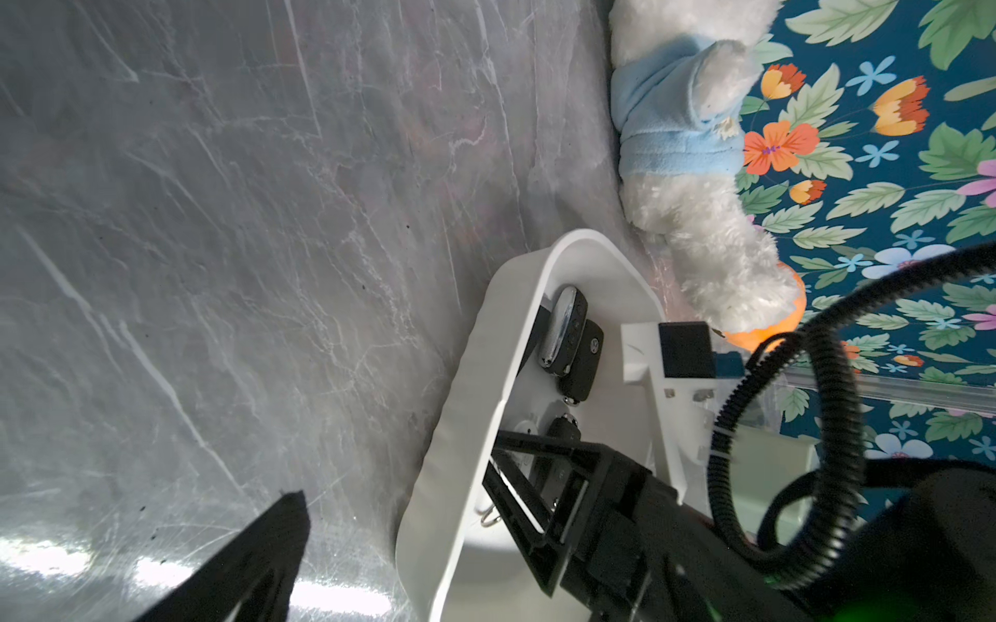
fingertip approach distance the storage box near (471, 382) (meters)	0.104
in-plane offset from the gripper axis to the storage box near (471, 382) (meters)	left by 0.007, down by 0.039
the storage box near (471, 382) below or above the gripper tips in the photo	above
